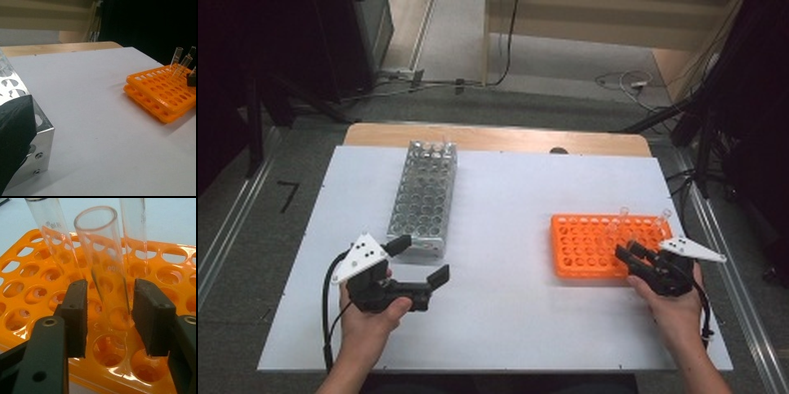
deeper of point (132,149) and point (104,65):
point (104,65)
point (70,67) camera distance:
44.3 cm
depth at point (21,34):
227.5 cm
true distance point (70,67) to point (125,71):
15.6 cm
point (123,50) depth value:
63.9 cm
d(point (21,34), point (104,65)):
215.0 cm
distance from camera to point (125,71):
49.9 cm
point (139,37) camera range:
140.4 cm
